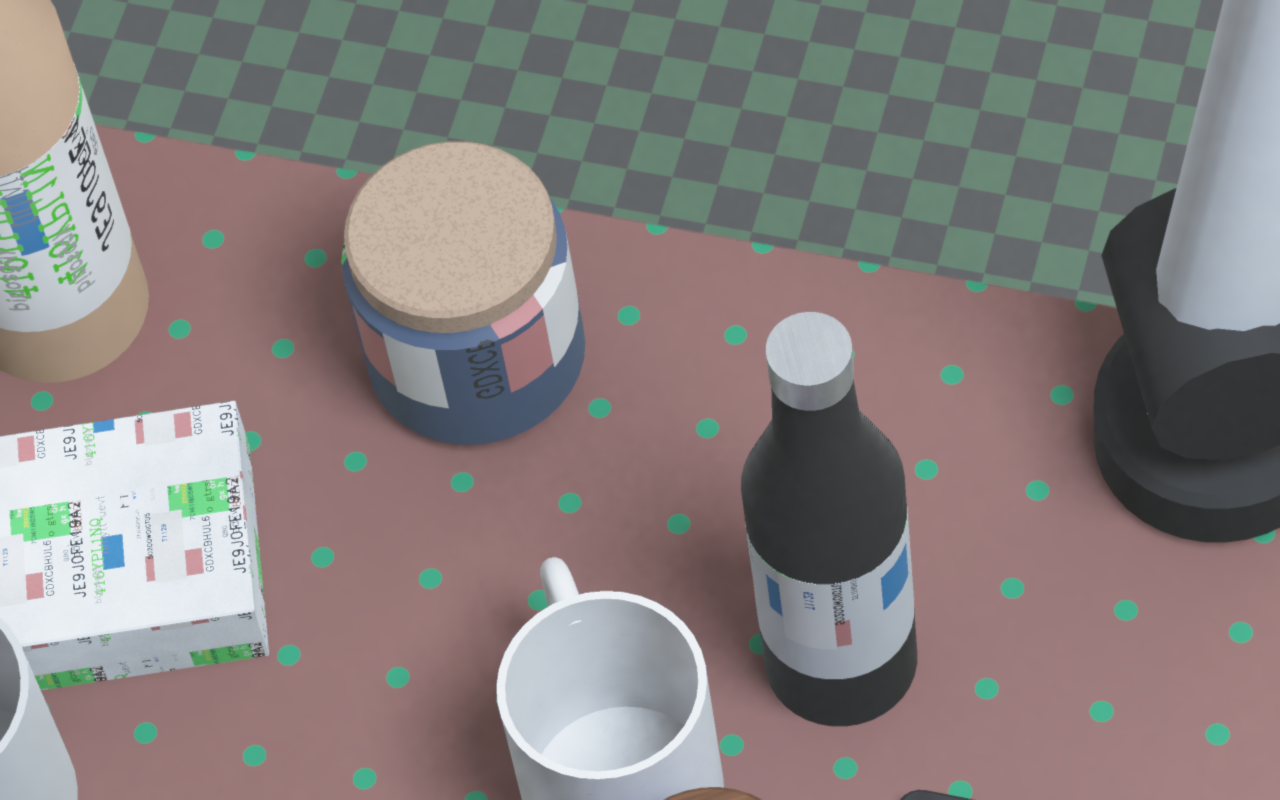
point-to-point distance the mug at <606, 699>–the jar at <463, 293> (metres):
0.17
the bottle at <828, 536> depth (from camera) (metres):
1.61
d(the spot at pixel <97, 263>, the bottle at <828, 536>) (metres):
0.36
